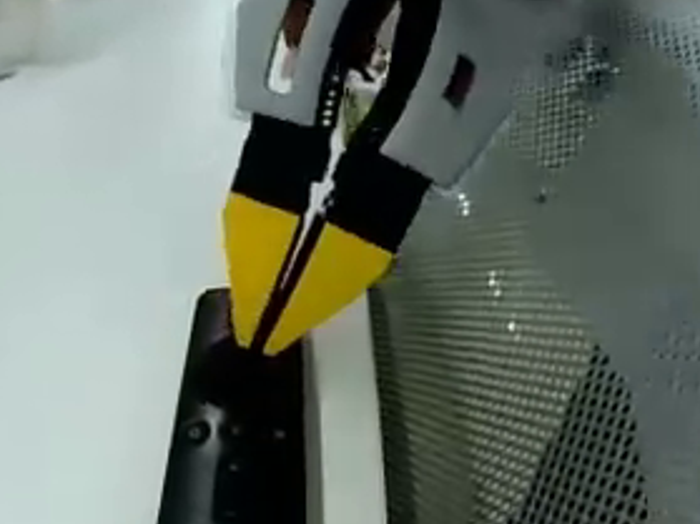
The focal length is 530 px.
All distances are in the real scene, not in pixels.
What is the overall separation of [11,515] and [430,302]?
0.572 feet

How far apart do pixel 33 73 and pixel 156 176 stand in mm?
335

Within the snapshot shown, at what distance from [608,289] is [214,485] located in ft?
0.44

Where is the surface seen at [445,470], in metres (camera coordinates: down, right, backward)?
(0.070, 0.035, -0.172)

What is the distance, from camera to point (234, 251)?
13.9cm

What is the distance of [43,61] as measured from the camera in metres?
0.53

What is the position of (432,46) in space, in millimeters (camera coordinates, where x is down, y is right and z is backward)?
(-54, 23, -126)

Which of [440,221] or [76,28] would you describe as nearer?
[440,221]

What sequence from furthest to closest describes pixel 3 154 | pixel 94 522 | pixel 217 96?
pixel 217 96 > pixel 3 154 > pixel 94 522

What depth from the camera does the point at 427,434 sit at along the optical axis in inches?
7.29

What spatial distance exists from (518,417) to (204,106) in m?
0.34

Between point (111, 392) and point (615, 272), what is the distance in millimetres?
172

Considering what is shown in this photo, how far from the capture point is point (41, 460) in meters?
0.13

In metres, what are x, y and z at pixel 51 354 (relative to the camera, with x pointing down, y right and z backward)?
(0.033, -0.107, -0.167)

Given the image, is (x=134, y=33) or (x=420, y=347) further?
(x=134, y=33)

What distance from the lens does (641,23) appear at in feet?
0.57

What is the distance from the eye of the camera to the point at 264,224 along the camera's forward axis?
137mm

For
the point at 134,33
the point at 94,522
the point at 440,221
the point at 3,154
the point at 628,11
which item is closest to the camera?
the point at 94,522

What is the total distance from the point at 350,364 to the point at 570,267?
8.6 cm

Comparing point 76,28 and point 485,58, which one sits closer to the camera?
point 485,58

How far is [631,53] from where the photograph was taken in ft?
0.58

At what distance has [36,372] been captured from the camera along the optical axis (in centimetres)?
16.0

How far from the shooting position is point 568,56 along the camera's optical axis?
206mm
